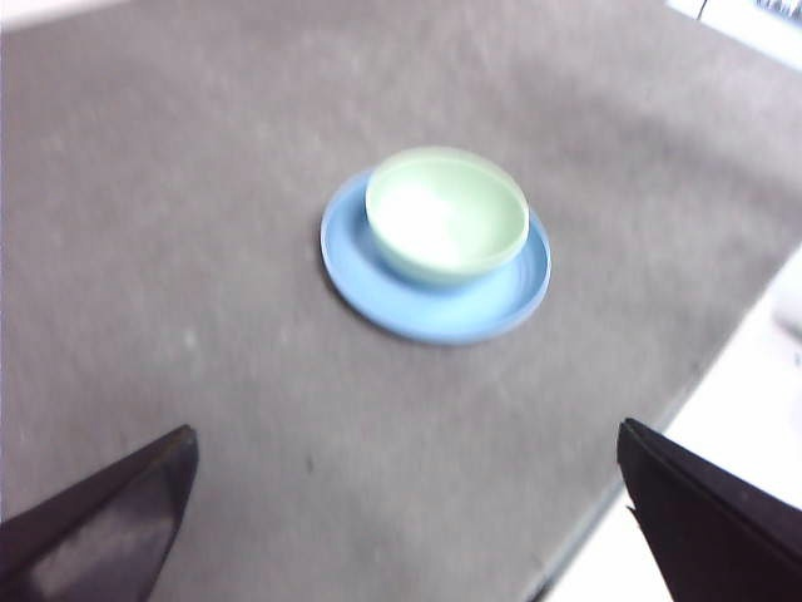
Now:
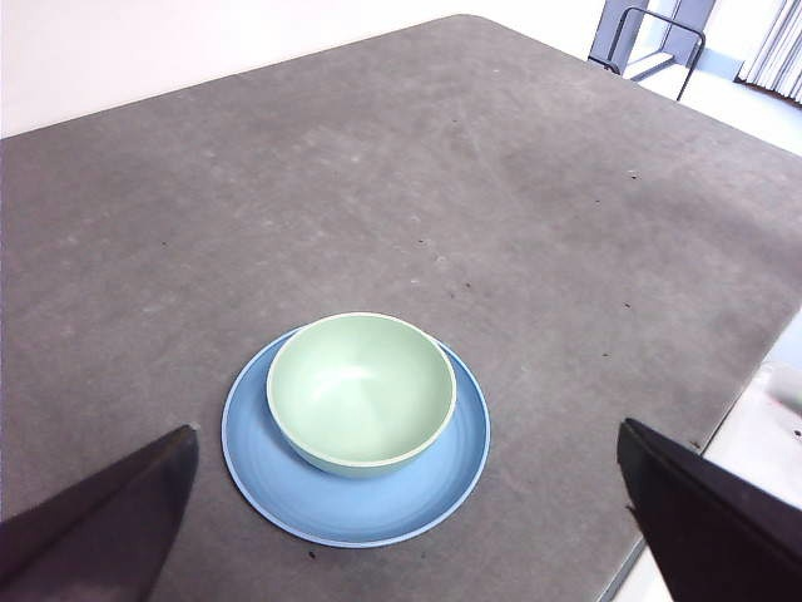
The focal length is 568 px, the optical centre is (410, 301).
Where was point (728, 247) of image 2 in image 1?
[739, 173]
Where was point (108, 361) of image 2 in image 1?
[98, 268]
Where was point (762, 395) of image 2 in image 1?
[766, 322]
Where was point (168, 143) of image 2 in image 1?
[154, 38]
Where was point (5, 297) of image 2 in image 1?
out of view
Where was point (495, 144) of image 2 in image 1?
[504, 54]
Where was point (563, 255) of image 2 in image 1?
[570, 175]
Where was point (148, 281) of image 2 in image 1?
[137, 186]
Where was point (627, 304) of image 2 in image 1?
[633, 227]
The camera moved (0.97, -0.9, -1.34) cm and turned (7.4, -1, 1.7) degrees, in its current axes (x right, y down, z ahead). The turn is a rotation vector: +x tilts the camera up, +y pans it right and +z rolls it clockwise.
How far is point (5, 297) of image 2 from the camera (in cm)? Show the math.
Same point in image 1: out of view, so can't triangulate
Depth by eye: about 50.8 cm
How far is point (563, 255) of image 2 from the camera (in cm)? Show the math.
Same point in image 1: (570, 175)
Lens distortion: small
Corrected for the turn = (570, 175) rotated by (-7.4, 1, -1.7) degrees = (575, 245)
Shift in x = 575 - 563 = 12 px
Pixels from centre = 575 - 410 = 165 px
Depth = (focal length * move right - pixels from centre * move ahead) / shift = (568 * 0.97 - 165 * (-1.34)) / 12 = (550.96 - (-221.1)) / 12 = 772.06 / 12 = 64.3 cm
